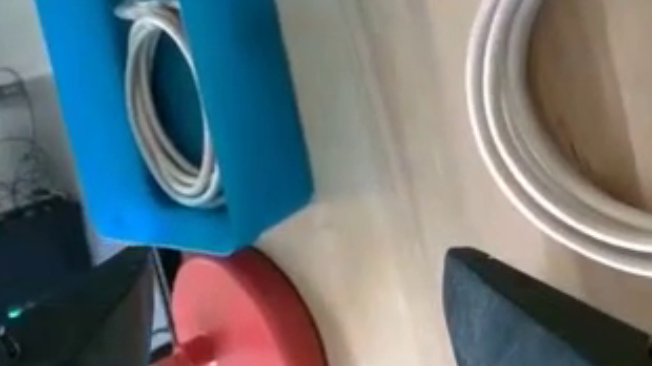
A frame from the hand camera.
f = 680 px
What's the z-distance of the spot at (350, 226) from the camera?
39.8 cm

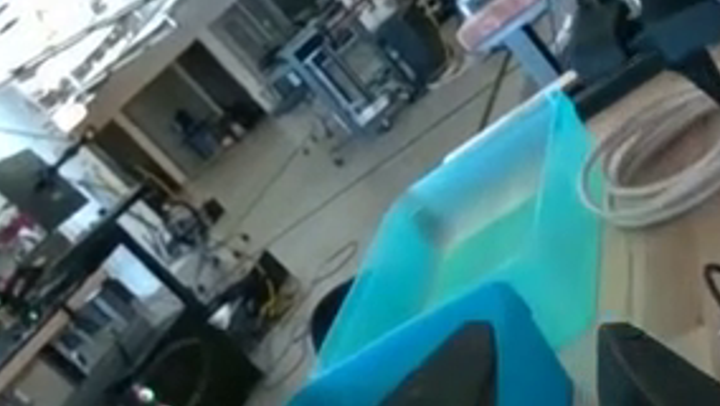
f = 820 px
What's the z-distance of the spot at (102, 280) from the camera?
391.3 cm

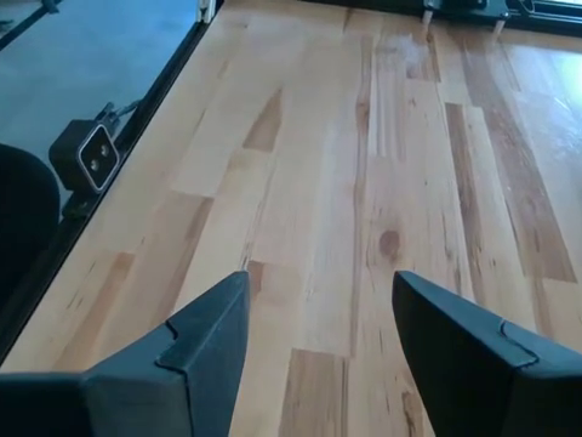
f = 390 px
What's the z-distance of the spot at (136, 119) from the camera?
41.3 cm

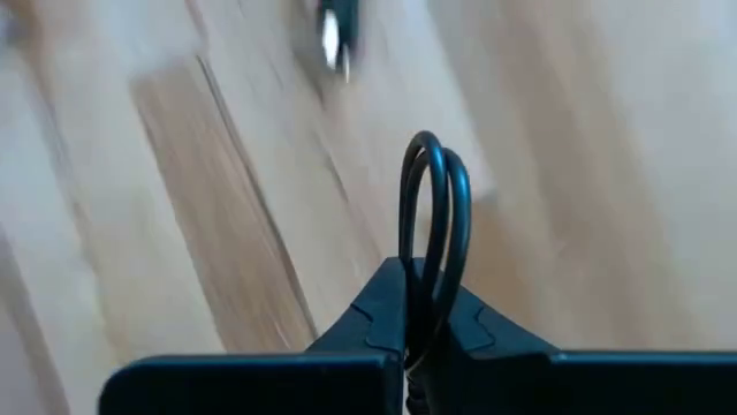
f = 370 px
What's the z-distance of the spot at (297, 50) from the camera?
15.8 cm

